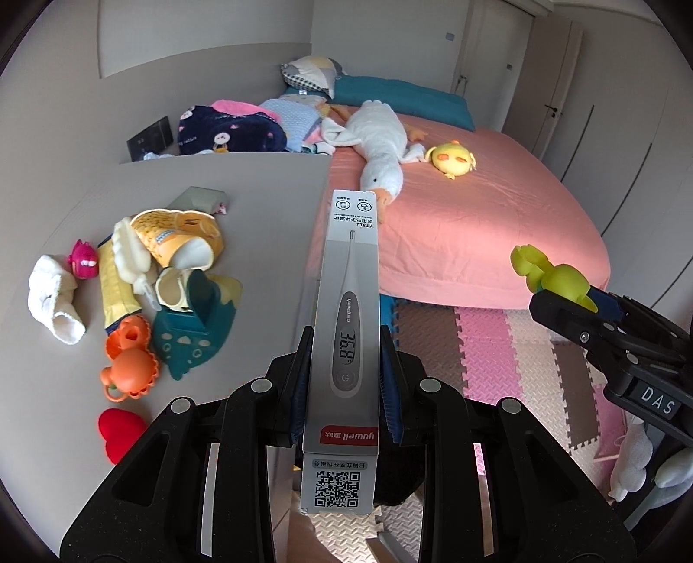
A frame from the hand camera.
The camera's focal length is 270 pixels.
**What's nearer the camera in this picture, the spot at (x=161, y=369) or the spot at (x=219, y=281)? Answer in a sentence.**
Pretty sure it's the spot at (x=161, y=369).

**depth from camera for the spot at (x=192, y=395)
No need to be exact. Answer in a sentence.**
The camera is 16 cm from the spot at (x=192, y=395).

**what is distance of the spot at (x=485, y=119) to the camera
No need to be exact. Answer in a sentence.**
That's 334 cm.

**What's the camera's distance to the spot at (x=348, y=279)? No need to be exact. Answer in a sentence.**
It's about 12 cm away.

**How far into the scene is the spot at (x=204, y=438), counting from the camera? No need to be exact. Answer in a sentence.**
The camera is 6 cm from the spot at (x=204, y=438).

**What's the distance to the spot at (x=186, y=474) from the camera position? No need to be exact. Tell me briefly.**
About 4 cm from the camera.

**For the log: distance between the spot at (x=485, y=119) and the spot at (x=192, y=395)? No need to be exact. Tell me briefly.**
Around 471 cm.

